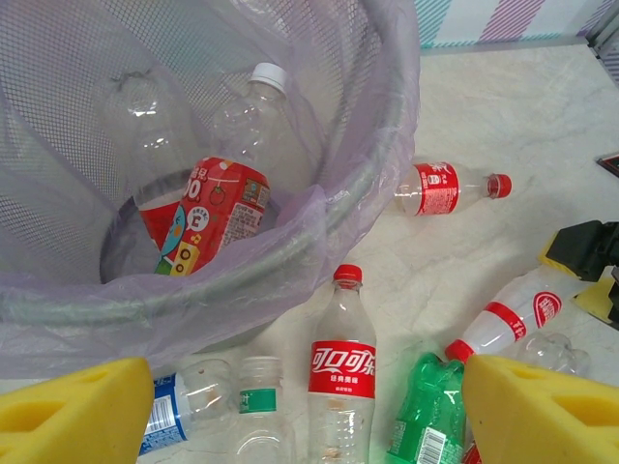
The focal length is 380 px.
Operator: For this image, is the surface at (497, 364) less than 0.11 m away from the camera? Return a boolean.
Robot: True
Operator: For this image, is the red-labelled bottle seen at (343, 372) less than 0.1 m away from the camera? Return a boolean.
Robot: False
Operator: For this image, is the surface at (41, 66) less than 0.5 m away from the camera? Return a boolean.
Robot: True
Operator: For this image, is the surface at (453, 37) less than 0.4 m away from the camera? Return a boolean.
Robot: False
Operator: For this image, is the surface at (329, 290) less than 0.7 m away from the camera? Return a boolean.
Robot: True
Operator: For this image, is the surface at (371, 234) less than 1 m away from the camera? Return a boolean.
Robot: True
